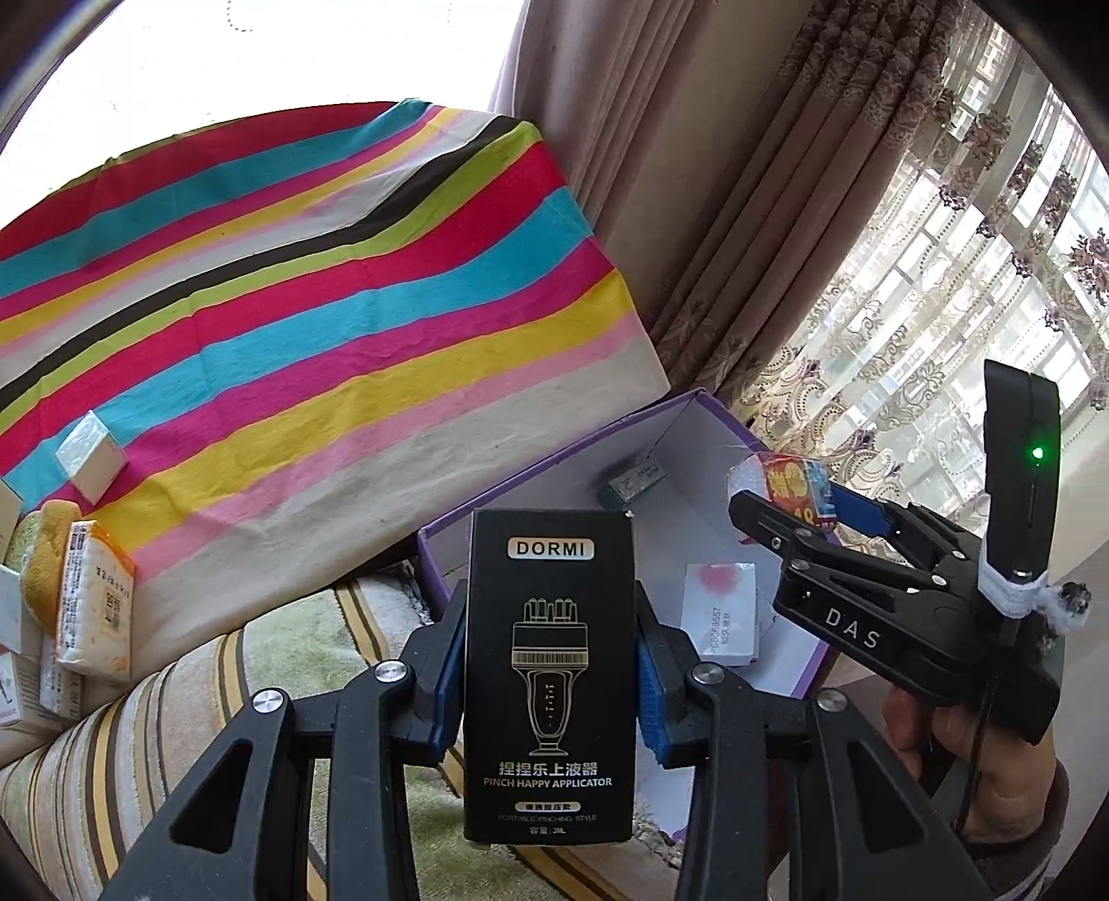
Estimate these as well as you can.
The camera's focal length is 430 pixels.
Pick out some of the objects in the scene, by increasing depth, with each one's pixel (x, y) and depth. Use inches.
- small white box: [719, 608], 13.0 in
- purple white storage box: [682, 520], 16.8 in

